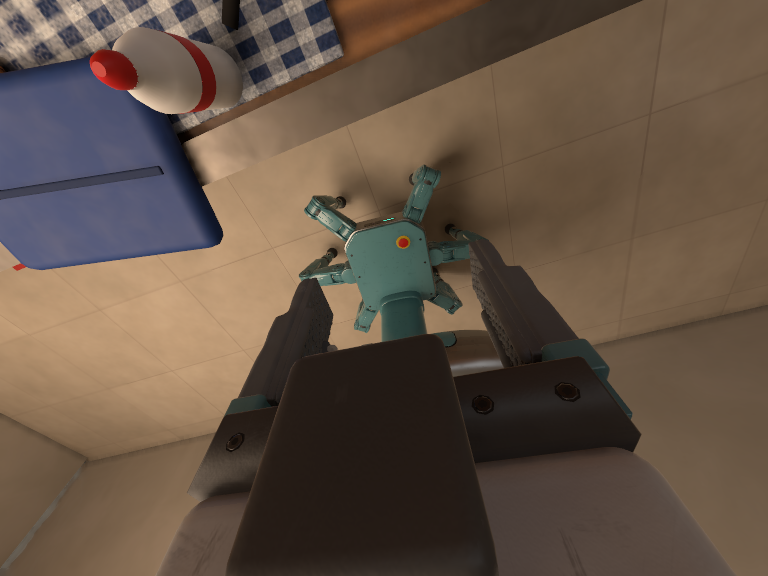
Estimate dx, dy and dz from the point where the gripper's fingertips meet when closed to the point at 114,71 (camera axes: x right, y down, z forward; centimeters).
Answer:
(-18.1, -13.7, 2.9)

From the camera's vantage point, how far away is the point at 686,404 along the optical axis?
1270mm

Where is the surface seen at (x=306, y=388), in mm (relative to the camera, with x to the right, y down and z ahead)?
(-14, 18, 52)

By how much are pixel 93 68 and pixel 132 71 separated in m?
0.020

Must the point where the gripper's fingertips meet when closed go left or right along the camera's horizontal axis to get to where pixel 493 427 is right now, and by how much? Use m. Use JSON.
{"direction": "right", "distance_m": 0.016}

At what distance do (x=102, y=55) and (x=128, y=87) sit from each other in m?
0.019

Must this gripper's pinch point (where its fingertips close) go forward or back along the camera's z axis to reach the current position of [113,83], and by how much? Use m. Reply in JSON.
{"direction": "forward", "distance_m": 0.033}

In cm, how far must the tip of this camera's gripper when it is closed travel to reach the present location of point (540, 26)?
33.1

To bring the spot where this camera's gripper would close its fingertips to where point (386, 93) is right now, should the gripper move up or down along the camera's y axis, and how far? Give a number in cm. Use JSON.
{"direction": "up", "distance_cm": 21.4}

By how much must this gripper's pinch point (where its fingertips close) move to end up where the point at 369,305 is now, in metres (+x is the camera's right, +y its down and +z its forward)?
(-0.063, 0.072, 0.962)

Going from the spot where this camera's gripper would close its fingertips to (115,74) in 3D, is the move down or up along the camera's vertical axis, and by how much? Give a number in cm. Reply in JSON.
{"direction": "up", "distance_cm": 13.6}

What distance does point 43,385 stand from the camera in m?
1.784

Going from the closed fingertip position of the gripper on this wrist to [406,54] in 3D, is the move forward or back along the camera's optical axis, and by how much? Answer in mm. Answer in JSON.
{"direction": "forward", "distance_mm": 145}

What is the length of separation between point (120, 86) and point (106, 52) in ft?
0.059

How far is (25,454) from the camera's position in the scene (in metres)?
1.992

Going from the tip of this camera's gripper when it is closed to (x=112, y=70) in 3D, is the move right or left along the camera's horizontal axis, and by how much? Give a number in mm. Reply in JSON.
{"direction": "left", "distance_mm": 182}

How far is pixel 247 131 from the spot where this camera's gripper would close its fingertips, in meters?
0.309

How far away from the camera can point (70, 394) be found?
183.7cm

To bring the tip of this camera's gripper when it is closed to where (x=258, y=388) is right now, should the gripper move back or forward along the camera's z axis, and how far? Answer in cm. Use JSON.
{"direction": "back", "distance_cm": 6.0}

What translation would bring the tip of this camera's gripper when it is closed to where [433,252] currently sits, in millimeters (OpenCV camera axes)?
(168, -121, 853)
